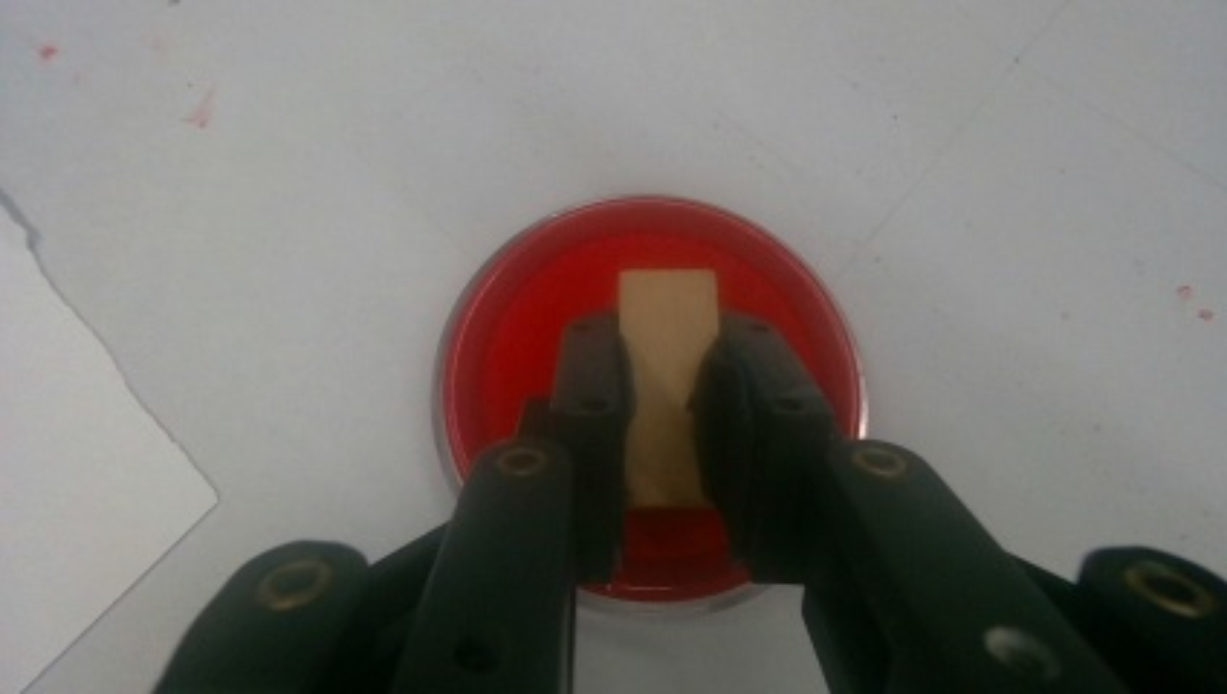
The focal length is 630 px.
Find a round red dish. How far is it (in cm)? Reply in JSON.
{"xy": [548, 281], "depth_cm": 12.2}
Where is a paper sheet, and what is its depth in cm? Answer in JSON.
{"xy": [105, 490], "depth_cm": 12.0}
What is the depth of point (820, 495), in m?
0.071
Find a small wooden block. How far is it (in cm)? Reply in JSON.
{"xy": [667, 296], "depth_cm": 9.5}
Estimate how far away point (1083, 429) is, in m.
0.129
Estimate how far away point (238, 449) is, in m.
0.123
